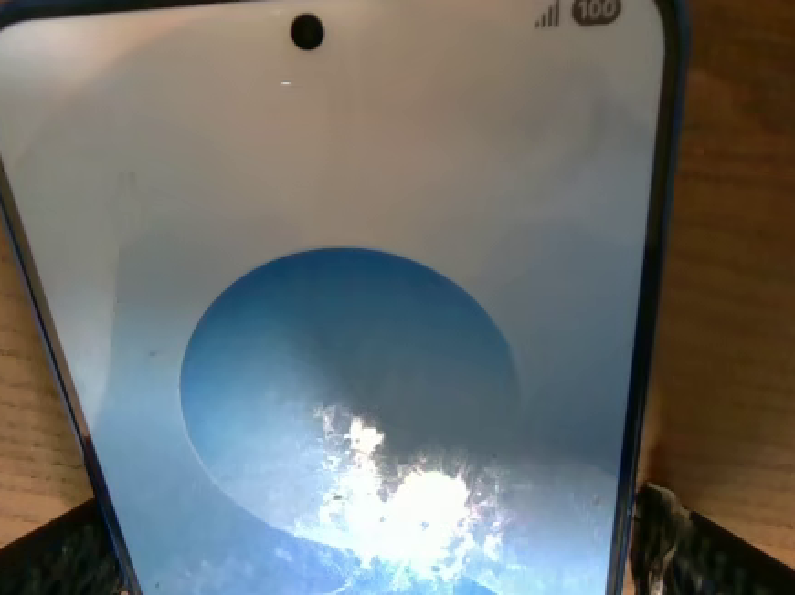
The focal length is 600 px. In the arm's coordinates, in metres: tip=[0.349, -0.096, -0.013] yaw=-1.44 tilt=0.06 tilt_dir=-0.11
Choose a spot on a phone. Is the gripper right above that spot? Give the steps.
Phone: at (331, 187)
Spot straight below the gripper: (380, 535)
Error right in the picture ≈ -0.006 m
Error up in the picture ≈ 0.056 m
Picture right, in the arm's axes = (cos(yaw), sin(yaw)) = (cos(-1.44), sin(-1.44)) = (0.130, -0.991)
Picture up, in the arm's axes = (-sin(yaw), cos(yaw)) = (0.991, 0.130)
Move = error right × picture right + error up × picture up = -0.006 × (0.130, -0.991) + 0.056 × (0.991, 0.130) = (0.055, 0.013) m
New position = tip + move = (0.349, -0.096) + (0.055, 0.013) = (0.404, -0.083) m
Length of the move = √(0.055² + 0.013²) = 0.057 m
Lined up (within 0.02 m)? 0.057 ≥ 0.02, so no
